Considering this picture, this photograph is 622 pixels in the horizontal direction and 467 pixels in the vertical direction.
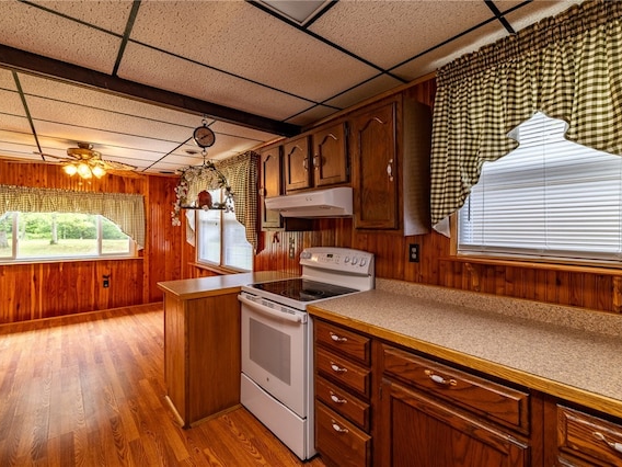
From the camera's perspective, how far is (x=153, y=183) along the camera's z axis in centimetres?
551

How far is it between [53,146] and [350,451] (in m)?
4.20

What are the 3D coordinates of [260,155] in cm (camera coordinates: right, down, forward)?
(-51, -79, 324)

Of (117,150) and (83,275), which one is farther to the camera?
(83,275)

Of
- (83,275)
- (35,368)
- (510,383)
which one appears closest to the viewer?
(510,383)

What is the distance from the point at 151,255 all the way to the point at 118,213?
2.82ft

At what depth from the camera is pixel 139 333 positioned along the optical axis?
13.4 ft

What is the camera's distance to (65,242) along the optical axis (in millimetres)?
4930

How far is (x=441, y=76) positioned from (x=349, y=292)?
1.42 metres

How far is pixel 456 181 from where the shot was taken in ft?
5.38

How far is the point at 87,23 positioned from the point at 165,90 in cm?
71

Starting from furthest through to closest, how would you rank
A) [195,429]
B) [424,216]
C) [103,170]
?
[103,170], [195,429], [424,216]

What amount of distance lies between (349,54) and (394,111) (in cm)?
38

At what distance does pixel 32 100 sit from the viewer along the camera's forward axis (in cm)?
230

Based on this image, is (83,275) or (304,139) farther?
(83,275)

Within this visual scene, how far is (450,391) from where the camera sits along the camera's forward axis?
3.87 feet

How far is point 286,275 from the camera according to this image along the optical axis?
9.74ft

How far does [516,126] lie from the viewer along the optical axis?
4.69 ft

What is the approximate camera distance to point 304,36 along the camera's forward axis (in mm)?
1521

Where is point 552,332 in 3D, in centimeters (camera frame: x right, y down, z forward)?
(102, 42, 130)

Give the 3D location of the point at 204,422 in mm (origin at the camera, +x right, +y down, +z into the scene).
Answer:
(-745, 1329, 2262)

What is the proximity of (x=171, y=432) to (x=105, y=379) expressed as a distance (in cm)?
116

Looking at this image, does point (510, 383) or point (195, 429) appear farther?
point (195, 429)
